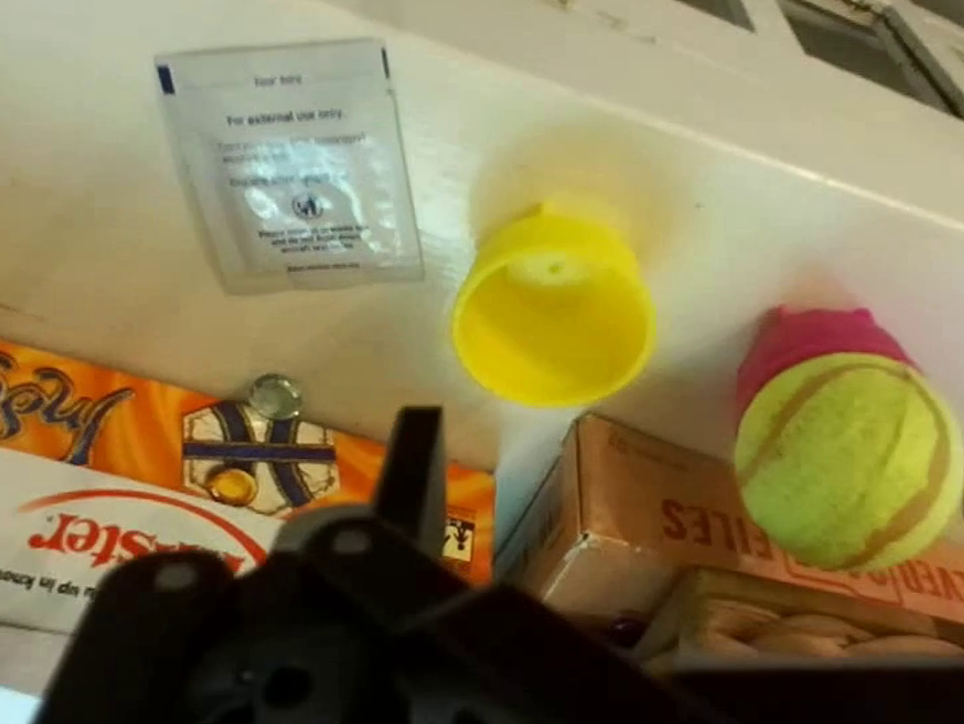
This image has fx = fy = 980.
> Along the viewing direction, how far away is the pink cup? Report lengths in cm.
~28.8 cm
> Ignore everything else; how wide is the seamed yellow-green ball? Report lengths in cm.
~5.9 cm
> Depth reading at the seamed yellow-green ball? Report lengths in cm.
~25.7 cm
> how far apart the seamed yellow-green ball at (x=851, y=466) and the pink cup at (x=808, y=340)
Report lengths in cm.
~4.5 cm
